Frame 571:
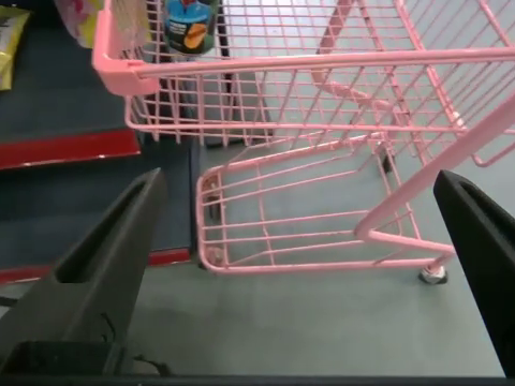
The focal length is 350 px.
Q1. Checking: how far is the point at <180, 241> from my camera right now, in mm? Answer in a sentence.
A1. The picture puts the point at <180, 241> at a depth of 870 millimeters.

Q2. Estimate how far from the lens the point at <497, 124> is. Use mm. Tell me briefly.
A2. The depth of the point at <497, 124> is 321 millimeters.

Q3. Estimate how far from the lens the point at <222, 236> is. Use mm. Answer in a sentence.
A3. Seen from the camera, the point at <222, 236> lies at a depth of 949 millimeters.

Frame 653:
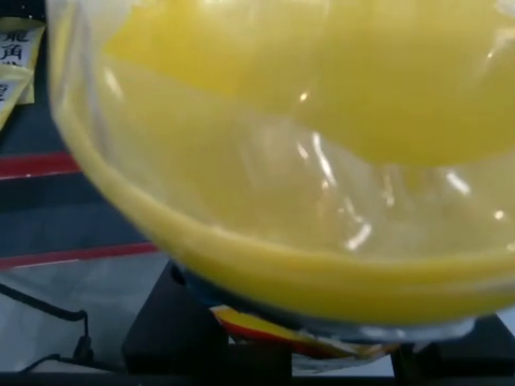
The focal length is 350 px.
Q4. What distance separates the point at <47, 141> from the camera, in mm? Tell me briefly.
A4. The point at <47, 141> sits 600 millimeters from the camera.

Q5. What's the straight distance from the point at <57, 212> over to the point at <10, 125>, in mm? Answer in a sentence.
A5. Going straight from the point at <57, 212> to the point at <10, 125> covers 421 millimeters.

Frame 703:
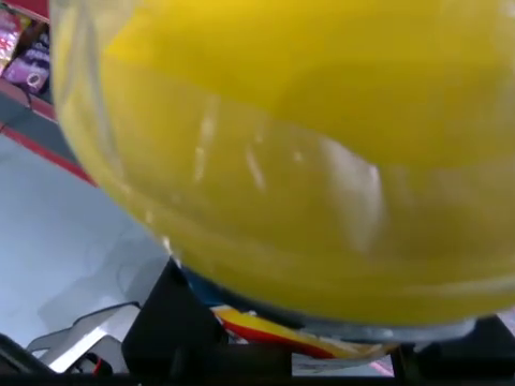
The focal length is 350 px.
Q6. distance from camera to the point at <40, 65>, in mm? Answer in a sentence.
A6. The picture puts the point at <40, 65> at a depth of 849 millimeters.

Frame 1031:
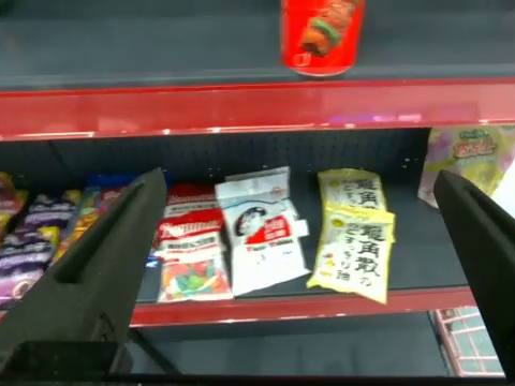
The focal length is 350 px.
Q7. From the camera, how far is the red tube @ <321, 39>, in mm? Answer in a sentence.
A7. The z-distance from the camera to the red tube @ <321, 39> is 273 millimeters.

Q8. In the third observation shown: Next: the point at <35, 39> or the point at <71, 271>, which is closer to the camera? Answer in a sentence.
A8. The nearer to the camera, of the point at <35, 39> and the point at <71, 271>, is the point at <35, 39>.

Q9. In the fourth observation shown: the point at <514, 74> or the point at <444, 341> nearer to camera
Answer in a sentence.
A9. In the depth comparison of the point at <514, 74> and the point at <444, 341>, the closer one is the point at <514, 74>.

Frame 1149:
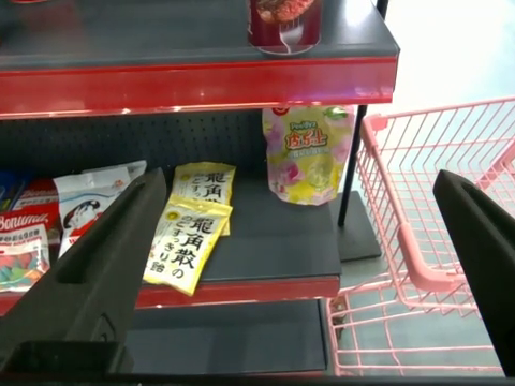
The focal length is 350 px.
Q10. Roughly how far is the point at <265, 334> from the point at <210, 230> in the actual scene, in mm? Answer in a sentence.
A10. A string stretched from the point at <265, 334> to the point at <210, 230> would measure 434 millimeters.

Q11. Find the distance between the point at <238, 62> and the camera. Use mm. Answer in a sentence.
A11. The estimated depth of the point at <238, 62> from the camera is 301 millimeters.

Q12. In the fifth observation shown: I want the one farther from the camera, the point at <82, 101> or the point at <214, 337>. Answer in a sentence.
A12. Of the point at <82, 101> and the point at <214, 337>, the more remote from the camera is the point at <214, 337>.

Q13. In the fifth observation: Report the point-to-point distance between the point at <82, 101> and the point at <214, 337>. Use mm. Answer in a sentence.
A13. Measured point to point, the point at <82, 101> and the point at <214, 337> are 794 millimeters apart.

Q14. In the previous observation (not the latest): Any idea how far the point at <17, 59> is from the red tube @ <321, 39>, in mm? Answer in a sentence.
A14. Between the point at <17, 59> and the red tube @ <321, 39>, the distance is 285 millimeters.

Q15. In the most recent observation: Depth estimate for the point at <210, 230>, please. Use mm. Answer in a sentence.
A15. The range from the camera to the point at <210, 230> is 667 millimeters.

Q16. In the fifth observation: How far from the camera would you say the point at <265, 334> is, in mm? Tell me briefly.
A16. The point at <265, 334> sits 951 millimeters from the camera.

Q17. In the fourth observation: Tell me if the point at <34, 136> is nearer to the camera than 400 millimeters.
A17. yes

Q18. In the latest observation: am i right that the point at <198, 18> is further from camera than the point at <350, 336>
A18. no

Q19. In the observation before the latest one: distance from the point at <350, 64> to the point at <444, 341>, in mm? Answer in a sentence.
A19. The direct distance between the point at <350, 64> and the point at <444, 341> works out to 898 millimeters.

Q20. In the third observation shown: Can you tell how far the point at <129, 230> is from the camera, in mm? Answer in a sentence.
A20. Measured from the camera, the point at <129, 230> is 1233 millimeters away.

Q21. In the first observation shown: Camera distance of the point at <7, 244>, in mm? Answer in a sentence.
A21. As far as I can tell, the point at <7, 244> is 886 millimeters from the camera.

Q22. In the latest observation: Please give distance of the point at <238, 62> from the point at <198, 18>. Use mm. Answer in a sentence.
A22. The vector from the point at <238, 62> to the point at <198, 18> has a length of 88 millimeters.

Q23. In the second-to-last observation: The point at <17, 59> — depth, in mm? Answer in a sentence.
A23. The distance between the camera and the point at <17, 59> comes out to 343 millimeters.

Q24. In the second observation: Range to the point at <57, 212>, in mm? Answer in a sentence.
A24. The distance between the lens and the point at <57, 212> is 976 millimeters.

